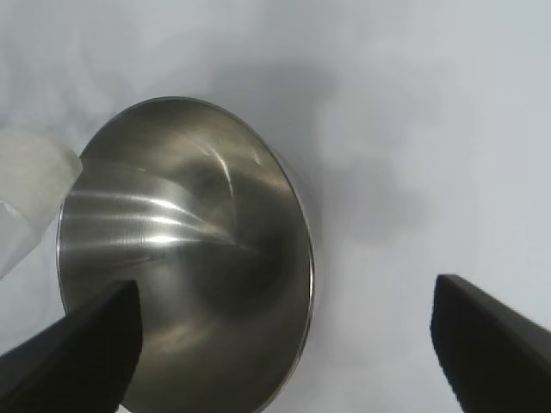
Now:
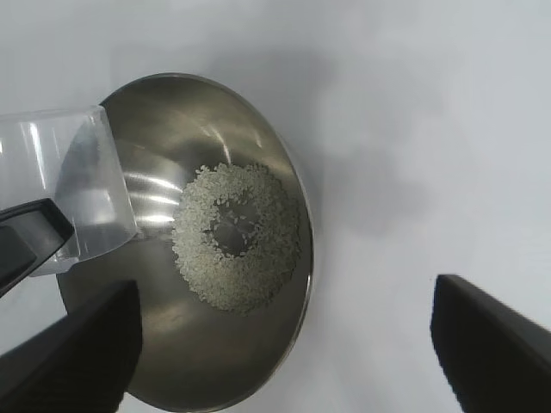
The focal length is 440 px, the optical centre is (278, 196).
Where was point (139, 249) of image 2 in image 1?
[143, 271]
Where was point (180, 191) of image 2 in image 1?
[182, 211]
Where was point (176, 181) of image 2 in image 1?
[177, 201]
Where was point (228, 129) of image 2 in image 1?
[227, 148]
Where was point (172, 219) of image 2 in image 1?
[175, 239]
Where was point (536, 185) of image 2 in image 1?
[534, 194]
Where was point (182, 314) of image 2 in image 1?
[186, 334]
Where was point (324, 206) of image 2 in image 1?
[324, 222]
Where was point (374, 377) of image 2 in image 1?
[381, 393]
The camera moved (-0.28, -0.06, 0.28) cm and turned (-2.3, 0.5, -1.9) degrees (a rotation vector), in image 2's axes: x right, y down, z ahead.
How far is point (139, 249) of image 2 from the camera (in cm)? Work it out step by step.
In image 1: (143, 271)
Lens distortion: small
With the camera's turn undone = (143, 271) rotated by (2.3, -0.5, 1.9) degrees = (137, 249)
Parallax in x = 137 - 139 = -2 px, too small to triangulate
Depth ~ 34.0 cm
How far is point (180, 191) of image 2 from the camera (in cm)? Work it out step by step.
In image 1: (182, 211)
Lens distortion: small
With the camera's turn undone = (182, 211) rotated by (2.3, -0.5, 1.9) degrees = (178, 190)
Parallax in x = 178 - 180 = -2 px, too small to triangulate
Depth ~ 35.0 cm
